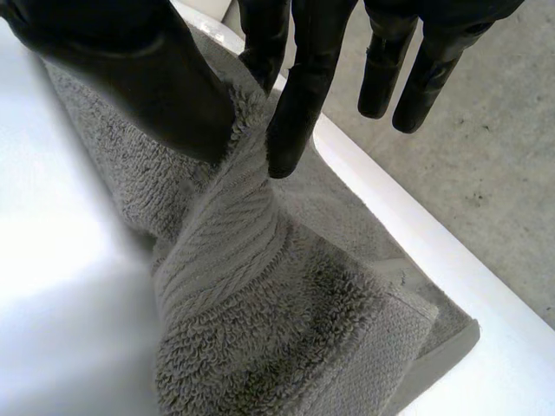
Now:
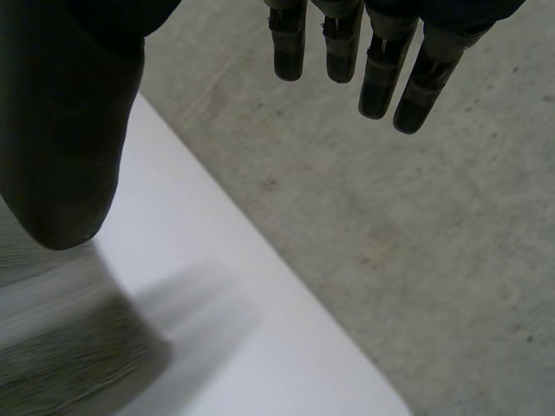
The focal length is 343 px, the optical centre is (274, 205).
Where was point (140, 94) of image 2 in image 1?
[334, 125]
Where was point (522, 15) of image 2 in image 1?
out of view
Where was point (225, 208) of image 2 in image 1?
[432, 224]
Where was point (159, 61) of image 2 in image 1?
[352, 93]
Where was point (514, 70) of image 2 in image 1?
out of view
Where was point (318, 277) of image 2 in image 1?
[545, 297]
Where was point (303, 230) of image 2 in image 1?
[521, 246]
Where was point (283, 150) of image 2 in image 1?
[491, 163]
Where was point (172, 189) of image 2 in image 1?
[390, 207]
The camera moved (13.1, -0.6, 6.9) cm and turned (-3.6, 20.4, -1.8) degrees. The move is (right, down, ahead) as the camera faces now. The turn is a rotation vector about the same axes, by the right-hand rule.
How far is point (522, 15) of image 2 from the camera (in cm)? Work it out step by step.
Match in image 1: out of view, so can't triangulate
Estimated depth ≈ 46.1 cm
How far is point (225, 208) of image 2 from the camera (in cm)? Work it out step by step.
Match in image 1: (432, 224)
Lens distortion: small
Without the rotation = (432, 224) rotated by (3.6, -20.4, 1.8) degrees = (300, 204)
Parallax in x = 300 - 225 = 75 px
Pixels from centre = 300 - 274 = 26 px
Depth = (focal length × move right - pixels from centre × move ahead) / parallax = (343 × 13.1 - 26 × 6.9) / 75 = (4493.3 - 179.4) / 75 = 4313.9 / 75 = 57.5 cm
